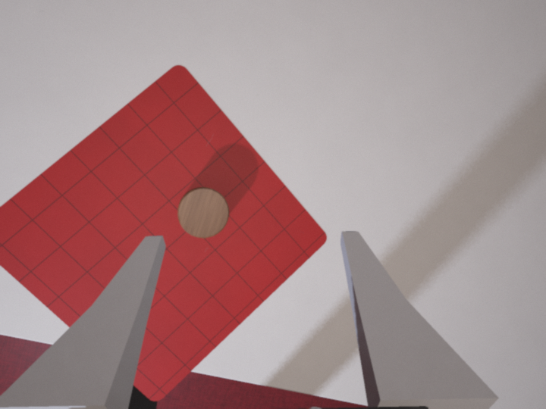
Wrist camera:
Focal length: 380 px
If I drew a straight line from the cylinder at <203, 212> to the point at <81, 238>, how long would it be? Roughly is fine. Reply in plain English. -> Taking depth into account, the cylinder at <203, 212> and the point at <81, 238> are 13 cm apart.
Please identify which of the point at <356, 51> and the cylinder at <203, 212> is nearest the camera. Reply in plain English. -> Of the point at <356, 51> and the cylinder at <203, 212>, the camera is closer to the cylinder at <203, 212>.
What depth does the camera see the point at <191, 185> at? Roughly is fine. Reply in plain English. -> The distance between the camera and the point at <191, 185> comes out to 42 cm.
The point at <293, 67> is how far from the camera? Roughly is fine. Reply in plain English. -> The point at <293, 67> sits 44 cm from the camera.
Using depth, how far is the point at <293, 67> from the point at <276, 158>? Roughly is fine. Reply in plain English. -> As the crow flies, the point at <293, 67> to the point at <276, 158> is 11 cm.
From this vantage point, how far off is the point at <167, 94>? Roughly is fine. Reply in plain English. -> From the viewpoint of this photo, the point at <167, 94> is 41 cm away.
